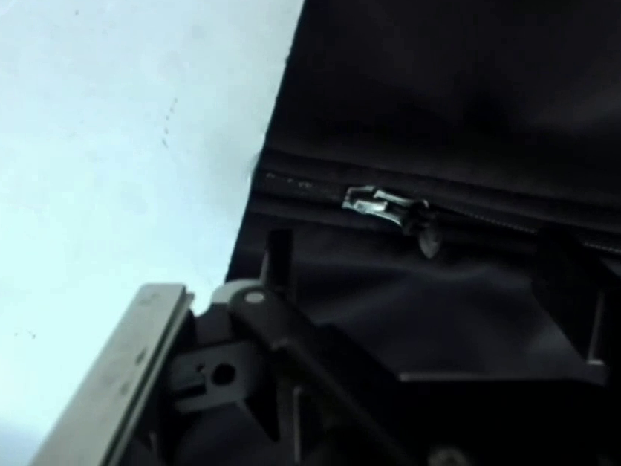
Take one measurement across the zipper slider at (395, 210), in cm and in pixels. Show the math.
Physical size ~ 3.4 cm
Edge pixels: (354, 186), (439, 236)
Apparent size = sqrt((439 - 354)**2 + (236 - 186)**2) = 99 px
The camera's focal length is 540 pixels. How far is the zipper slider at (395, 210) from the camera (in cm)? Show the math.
Distance = focal length * physical size / apparent size = 540 * 3.4 / 99 = 18.5 cm
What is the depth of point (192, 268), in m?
0.174
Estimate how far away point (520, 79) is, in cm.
15.9
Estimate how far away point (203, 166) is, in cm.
15.9
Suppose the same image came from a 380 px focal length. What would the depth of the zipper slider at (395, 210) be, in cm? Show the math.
Distance = focal length * physical size / apparent size = 380 * 3.4 / 99 = 13.1 cm
